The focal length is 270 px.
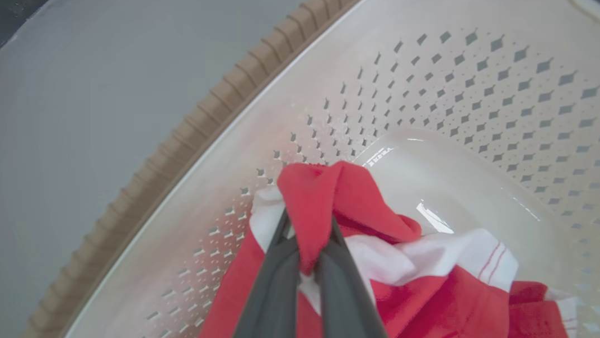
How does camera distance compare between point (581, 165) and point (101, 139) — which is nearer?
point (581, 165)

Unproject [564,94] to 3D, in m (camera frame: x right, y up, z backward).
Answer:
(0.148, 0.042, -0.142)

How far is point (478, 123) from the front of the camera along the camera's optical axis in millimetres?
201

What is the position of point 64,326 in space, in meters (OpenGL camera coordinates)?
(-0.094, -0.063, -0.104)

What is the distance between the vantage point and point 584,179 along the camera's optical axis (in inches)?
6.39

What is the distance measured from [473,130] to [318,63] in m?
0.15

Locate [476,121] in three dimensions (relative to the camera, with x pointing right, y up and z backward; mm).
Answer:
(135, 36, -201)

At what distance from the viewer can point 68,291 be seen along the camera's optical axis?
0.331 ft

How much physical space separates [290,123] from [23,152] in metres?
0.43

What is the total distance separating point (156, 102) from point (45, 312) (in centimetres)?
30.0

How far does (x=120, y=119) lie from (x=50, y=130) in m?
0.11

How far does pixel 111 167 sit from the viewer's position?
1.122 ft

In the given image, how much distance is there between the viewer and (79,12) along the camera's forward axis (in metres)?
0.41

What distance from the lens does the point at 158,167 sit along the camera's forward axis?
109 millimetres

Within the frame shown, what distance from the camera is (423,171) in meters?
0.26

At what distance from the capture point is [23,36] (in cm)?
40.5

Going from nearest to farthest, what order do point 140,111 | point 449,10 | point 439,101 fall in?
1. point 449,10
2. point 439,101
3. point 140,111

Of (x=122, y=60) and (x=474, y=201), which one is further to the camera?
(x=122, y=60)

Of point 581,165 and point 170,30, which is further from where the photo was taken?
point 170,30

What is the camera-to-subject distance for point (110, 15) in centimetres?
39.9

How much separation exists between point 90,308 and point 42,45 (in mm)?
488

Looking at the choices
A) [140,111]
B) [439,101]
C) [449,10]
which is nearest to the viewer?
[449,10]

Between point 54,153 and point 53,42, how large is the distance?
0.18 meters
